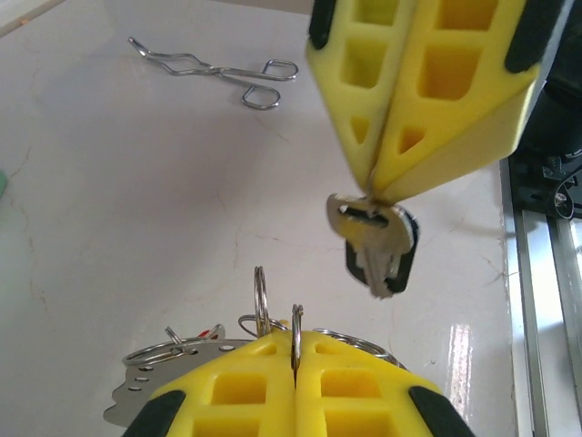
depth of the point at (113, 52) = 50.6 cm.
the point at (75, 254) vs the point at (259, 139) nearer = The point at (75, 254).
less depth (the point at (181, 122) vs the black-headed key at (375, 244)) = The black-headed key at (375, 244).
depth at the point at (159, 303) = 27.5 cm.
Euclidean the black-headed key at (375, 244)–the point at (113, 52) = 55.1 cm.
